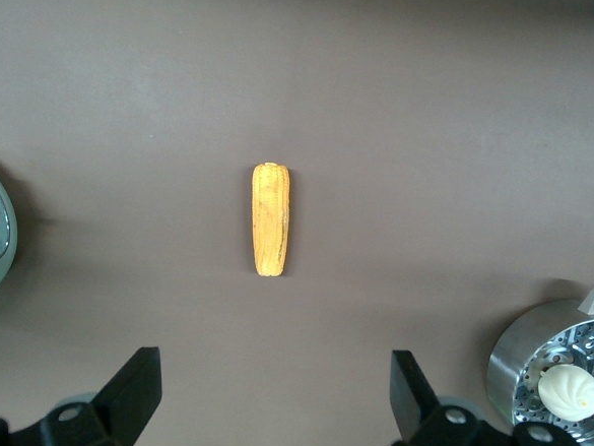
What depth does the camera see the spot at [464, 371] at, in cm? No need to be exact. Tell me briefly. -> About 60 cm.
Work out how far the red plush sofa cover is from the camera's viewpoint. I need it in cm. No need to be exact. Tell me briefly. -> There isn't a red plush sofa cover in this view.
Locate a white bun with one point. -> [567, 389]
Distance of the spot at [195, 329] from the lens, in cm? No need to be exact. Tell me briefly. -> It's roughly 60 cm from the lens.
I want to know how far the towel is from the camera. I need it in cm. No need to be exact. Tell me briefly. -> I don't see the towel anywhere in the frame.
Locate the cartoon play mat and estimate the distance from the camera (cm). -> I don't see the cartoon play mat anywhere in the frame.
